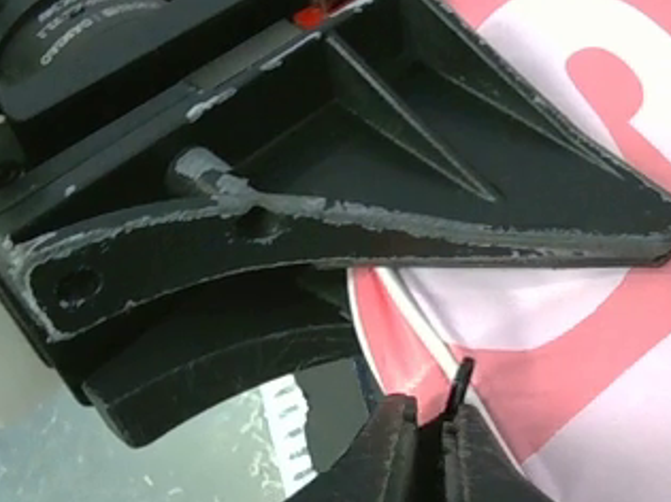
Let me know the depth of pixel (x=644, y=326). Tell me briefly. 154 mm from the camera.
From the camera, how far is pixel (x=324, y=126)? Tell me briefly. The camera is 172 mm from pixel (x=324, y=126).
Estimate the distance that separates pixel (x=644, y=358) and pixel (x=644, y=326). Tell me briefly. Approximately 7 mm.
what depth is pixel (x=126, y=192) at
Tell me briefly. Around 152 mm.
